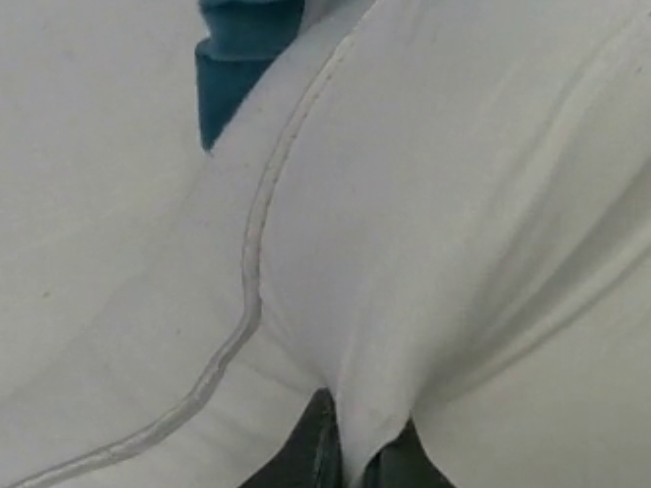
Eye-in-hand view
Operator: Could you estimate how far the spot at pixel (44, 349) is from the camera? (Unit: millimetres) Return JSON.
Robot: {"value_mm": 436}
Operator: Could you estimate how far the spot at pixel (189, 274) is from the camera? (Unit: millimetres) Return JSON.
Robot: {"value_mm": 432}
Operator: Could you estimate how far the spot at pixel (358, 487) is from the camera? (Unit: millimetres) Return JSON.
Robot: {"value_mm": 94}
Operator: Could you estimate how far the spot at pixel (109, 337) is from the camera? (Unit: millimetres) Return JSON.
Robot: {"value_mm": 434}
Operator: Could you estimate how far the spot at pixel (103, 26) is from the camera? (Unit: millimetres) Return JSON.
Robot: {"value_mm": 500}
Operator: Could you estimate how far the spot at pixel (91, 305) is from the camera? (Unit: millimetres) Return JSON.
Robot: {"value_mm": 444}
